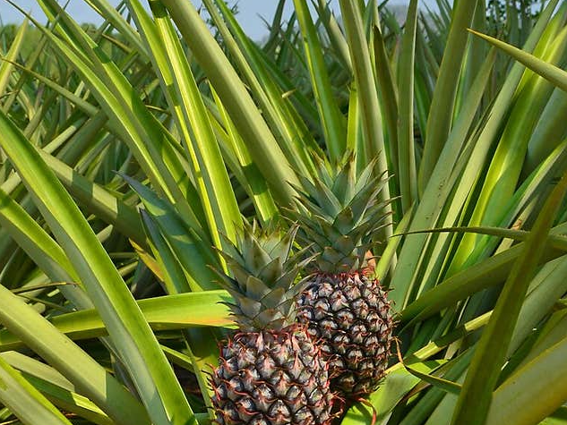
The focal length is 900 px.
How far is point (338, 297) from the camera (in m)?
1.40
